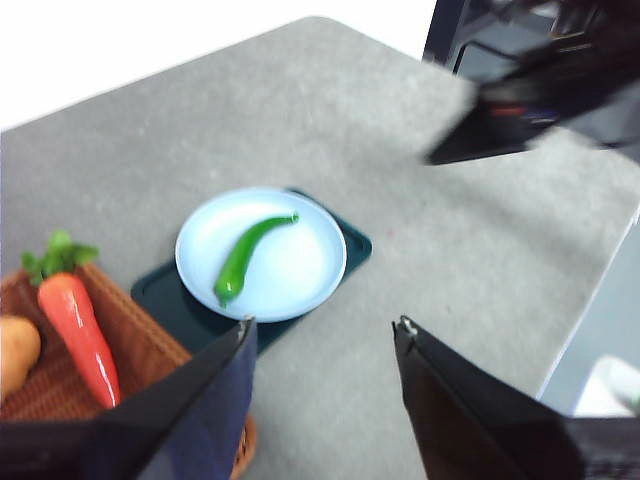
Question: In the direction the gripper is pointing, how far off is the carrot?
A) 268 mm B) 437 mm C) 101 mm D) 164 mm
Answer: A

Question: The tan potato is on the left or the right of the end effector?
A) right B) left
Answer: B

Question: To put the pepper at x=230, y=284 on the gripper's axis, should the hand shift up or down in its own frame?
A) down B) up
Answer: A

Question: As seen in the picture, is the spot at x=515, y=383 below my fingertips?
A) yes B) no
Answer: A

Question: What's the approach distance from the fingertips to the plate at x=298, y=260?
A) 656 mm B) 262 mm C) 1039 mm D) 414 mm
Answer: D

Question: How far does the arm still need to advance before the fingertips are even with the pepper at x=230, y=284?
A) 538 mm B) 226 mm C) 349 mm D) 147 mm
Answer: C

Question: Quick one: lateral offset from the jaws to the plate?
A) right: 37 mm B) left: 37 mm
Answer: B

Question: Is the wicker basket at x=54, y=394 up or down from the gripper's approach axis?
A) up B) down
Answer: B

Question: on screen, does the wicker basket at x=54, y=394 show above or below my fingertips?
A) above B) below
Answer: B

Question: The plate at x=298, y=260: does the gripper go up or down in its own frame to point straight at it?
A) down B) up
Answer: A

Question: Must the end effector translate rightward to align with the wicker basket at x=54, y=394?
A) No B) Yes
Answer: A

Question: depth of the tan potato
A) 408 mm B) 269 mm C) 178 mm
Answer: A

